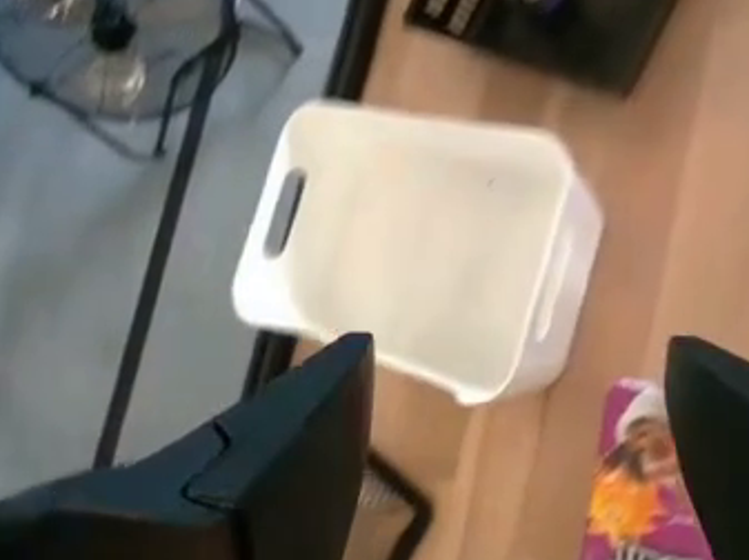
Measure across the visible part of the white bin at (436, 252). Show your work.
True size ≈ 20.5 cm
Opposite edges: (264, 195), (583, 291)
Size in the image = √((583 - 264)² + (291 - 195)²) = 333 px
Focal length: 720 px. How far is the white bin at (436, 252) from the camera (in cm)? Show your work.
Distance from the camera = focal length × true size / size in the image = 720 × 20.5 / 333 = 44.3 cm
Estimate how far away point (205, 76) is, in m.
1.86
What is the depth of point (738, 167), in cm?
38.9
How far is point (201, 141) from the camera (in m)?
1.91
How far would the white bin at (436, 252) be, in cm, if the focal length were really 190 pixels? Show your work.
Distance from the camera = focal length × true size / size in the image = 190 × 20.5 / 333 = 11.7 cm
